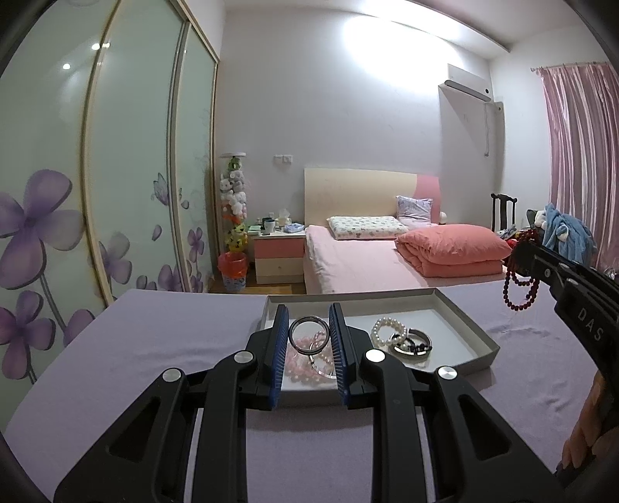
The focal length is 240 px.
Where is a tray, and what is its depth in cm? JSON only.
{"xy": [460, 344], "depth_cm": 30.1}
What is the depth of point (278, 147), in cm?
211.2
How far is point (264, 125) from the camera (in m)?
2.033
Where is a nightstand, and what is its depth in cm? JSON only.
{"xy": [278, 252], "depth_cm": 205.4}
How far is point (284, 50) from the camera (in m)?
1.794
